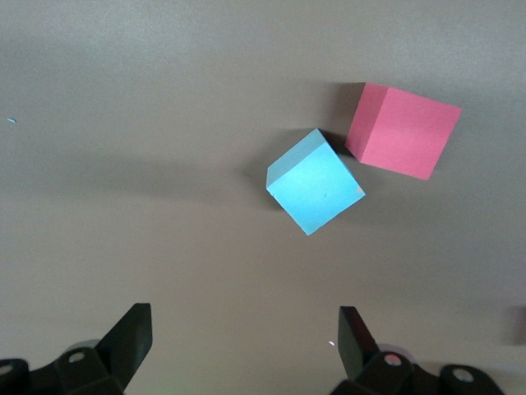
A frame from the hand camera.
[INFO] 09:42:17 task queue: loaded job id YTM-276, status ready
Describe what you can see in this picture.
A pink block and a light blue block sit close together on a plain grey surface, with two black gripper fingers at the bottom edge.
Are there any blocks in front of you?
Yes, there are.
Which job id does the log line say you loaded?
The log line gives the job id as YTM-276.
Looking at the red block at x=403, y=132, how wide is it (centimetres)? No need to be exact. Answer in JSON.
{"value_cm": 8}
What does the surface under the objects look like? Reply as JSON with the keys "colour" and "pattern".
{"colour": "grey", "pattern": "plain"}
